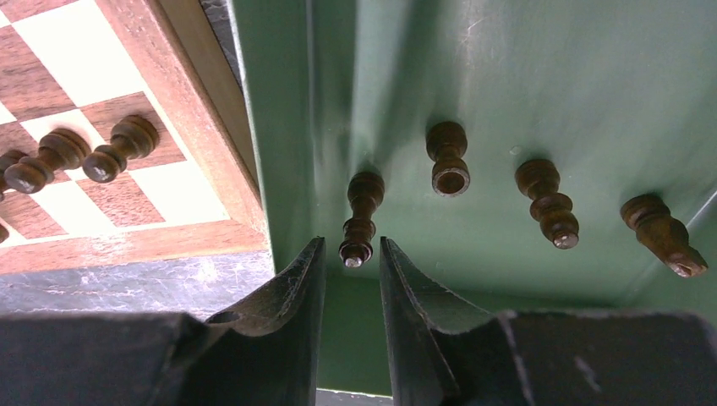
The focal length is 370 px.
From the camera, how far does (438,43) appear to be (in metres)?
0.130

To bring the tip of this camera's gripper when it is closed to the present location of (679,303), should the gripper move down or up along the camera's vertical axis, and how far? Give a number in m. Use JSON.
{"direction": "down", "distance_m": 0.029}

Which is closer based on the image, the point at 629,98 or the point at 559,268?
the point at 629,98

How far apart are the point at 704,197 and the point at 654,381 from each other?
179 millimetres

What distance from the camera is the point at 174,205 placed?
165 mm

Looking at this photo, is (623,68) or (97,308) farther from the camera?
(97,308)

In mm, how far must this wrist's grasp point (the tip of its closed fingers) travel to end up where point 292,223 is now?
26

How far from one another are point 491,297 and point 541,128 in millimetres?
107

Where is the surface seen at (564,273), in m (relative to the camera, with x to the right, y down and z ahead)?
(0.113, 0.038, 0.197)

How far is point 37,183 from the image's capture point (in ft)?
0.428

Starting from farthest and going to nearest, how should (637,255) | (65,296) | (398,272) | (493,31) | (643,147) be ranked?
(65,296)
(637,255)
(643,147)
(493,31)
(398,272)

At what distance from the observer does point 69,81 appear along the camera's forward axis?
130 mm

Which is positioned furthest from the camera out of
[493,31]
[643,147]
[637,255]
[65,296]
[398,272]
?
[65,296]

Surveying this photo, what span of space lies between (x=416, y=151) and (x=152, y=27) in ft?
0.350

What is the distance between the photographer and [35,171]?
0.427 ft

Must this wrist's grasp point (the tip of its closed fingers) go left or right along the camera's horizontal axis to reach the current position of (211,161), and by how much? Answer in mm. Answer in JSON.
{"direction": "left", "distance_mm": 56}

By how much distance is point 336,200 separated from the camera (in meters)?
0.182

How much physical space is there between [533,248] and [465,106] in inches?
3.54

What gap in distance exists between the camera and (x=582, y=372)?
1.22 inches

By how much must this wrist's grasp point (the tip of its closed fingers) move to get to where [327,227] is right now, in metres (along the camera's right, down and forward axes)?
(-0.013, -0.005, 0.044)

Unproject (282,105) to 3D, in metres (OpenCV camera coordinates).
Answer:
(-0.023, -0.031, 0.113)

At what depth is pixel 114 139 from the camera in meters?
0.130

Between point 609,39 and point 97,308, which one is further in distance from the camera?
point 97,308

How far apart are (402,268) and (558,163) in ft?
0.309

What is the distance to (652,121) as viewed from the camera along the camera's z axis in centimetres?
13.9

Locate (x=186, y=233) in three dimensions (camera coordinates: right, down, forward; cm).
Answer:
(-8.3, 1.4, 17.6)
